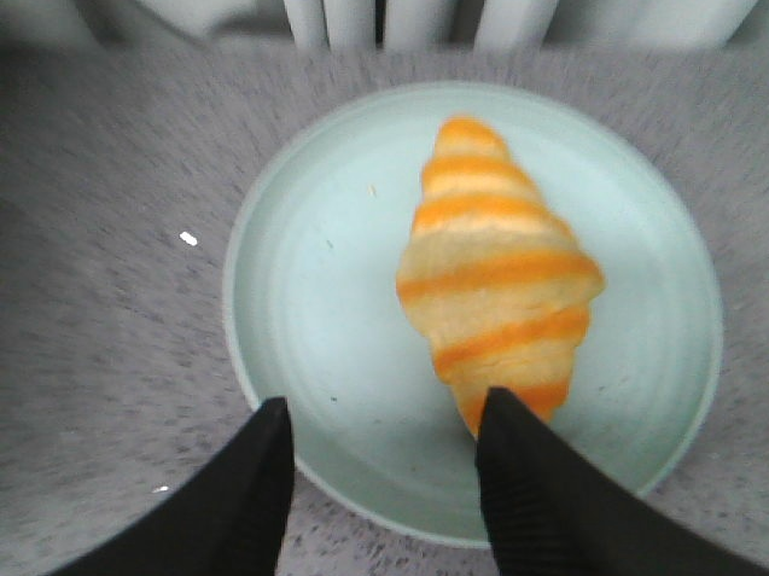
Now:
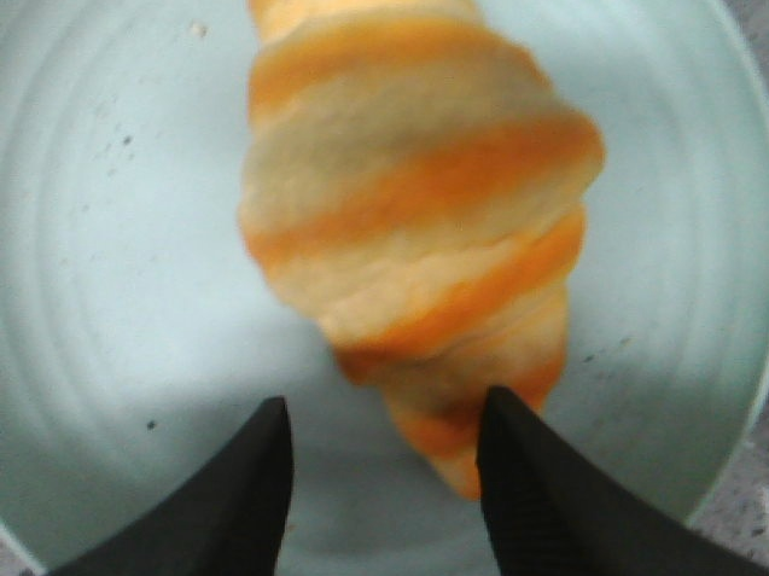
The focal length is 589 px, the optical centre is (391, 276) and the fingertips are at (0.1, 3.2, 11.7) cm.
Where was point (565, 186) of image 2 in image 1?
[575, 287]
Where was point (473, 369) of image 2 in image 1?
[511, 375]
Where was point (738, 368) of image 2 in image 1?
[681, 415]
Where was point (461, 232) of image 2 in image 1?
[514, 297]
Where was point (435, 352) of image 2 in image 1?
[491, 358]
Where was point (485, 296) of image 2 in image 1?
[524, 333]
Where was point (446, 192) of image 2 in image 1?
[509, 275]
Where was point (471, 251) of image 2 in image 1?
[519, 308]
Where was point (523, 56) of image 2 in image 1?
[563, 225]
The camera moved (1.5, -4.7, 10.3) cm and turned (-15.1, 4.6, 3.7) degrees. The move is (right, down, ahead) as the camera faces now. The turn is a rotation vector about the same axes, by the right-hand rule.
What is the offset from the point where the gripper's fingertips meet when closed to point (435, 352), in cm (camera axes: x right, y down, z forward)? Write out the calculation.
Same point in image 1: (491, 358)
Lens distortion: small
Corrected for the turn = (491, 358) rotated by (15.1, -4.6, -3.7) degrees = (443, 197)
Disparity in y = 197 - 352 = -155 px
Pixels from centre = 197 - 276 = -79 px
Depth = (focal length * move down - pixels from centre * move ahead) / disparity = (589 * (-4.7) - (-79) * 10.3) / (-155) = (-2768.3 - (-813.7)) / (-155) = -1954.6 / (-155) = 12.6 cm
Right of the camera = (x - centre x) * depth / focal length = (435 - 391) * 12.6 / 589 = 0.9 cm
Down from the camera = (y - centre y) * depth / focal length = (352 - 276) * 12.6 / 589 = 1.6 cm
From the fingertips = (right, down, depth) - fingertips = (0.9, 1.6, 12.6) - (0.1, 3.2, 11.7) = (0.8, -1.6, 0.9) cm
Between the fingers? maybe
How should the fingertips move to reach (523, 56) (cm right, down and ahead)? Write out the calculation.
Same point in image 1: (563, 225)
Lens distortion: too large to triangulate
Depth ~ 14.0 cm
Right of the camera = (x - centre x) * depth / focal length = (523 - 391) * 14.0 / 589 = 3.1 cm
Down from the camera = (y - centre y) * depth / focal length = (56 - 276) * 14.0 / 589 = -5.2 cm
From the fingertips = (right, down, depth) - fingertips = (3.1, -5.2, 14.0) - (0.1, 3.2, 11.7) = (3.0, -8.4, 2.3) cm
Between the fingers? no
